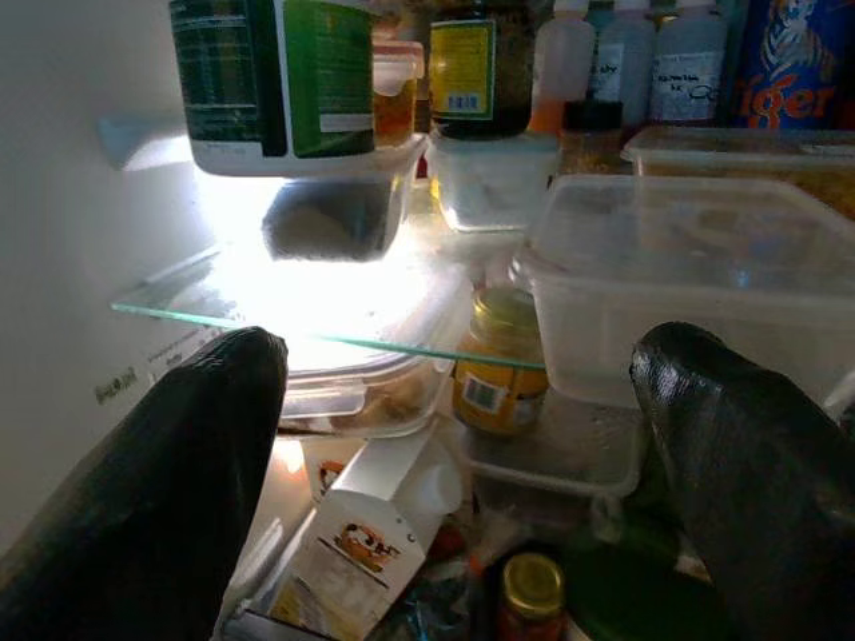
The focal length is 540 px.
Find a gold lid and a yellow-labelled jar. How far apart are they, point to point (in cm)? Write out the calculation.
Gold lid: at (532, 580), depth ≈ 30.4 cm
Yellow-labelled jar: at (497, 397), depth ≈ 34.1 cm
Gap across the image ≈ 10.0 cm
Depth gap = 34.1 − 30.4 = 3.7 cm
Straight-line distance = √(gap across the image² + depth gap²) = √(10.0² + 3.7²) = 10.7 cm
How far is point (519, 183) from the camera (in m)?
0.329
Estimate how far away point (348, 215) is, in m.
0.269
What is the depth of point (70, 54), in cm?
23.1
